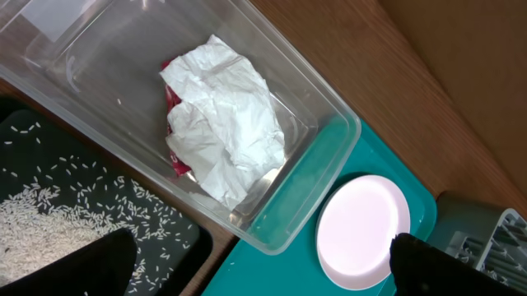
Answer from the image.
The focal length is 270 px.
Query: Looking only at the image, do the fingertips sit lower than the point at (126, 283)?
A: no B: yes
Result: A: no
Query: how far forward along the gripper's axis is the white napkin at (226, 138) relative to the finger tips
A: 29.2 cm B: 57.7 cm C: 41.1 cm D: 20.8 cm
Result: D: 20.8 cm
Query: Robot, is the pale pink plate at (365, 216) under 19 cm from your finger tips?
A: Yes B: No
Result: B: No
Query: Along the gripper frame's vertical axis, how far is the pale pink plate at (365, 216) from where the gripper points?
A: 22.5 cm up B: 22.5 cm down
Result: B: 22.5 cm down
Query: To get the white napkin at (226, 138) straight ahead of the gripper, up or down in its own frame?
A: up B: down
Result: B: down
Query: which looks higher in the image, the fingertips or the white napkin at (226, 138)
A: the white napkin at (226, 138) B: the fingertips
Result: A: the white napkin at (226, 138)
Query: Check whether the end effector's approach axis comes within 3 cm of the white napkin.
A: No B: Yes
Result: A: No
